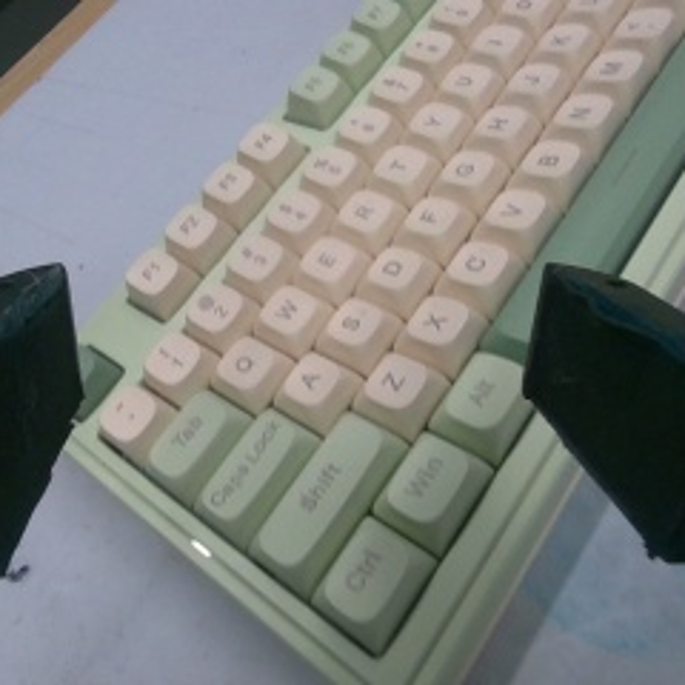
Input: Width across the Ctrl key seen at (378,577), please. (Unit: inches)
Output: I'd say 0.7 in.
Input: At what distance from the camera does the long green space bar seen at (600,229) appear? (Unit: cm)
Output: Somewhere near 15.0 cm.
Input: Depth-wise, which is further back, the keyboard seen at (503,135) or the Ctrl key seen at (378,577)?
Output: the keyboard
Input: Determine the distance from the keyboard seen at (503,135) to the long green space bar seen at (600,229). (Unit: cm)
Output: That's roughly 4.2 cm.
